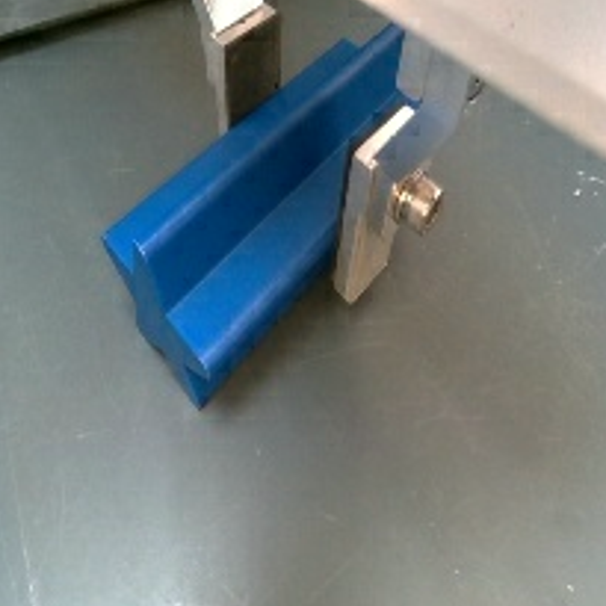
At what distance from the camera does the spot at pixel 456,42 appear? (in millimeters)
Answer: That's 69 mm.
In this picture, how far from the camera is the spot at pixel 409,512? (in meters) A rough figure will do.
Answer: Maybe 0.12 m.
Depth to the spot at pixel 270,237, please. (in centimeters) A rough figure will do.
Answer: About 13 cm from the camera.
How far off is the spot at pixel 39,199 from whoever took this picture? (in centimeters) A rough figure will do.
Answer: Roughly 16 cm from the viewpoint.
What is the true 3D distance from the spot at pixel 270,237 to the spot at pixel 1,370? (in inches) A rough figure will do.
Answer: My estimate is 3 in.
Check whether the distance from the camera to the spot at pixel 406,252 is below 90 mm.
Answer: No
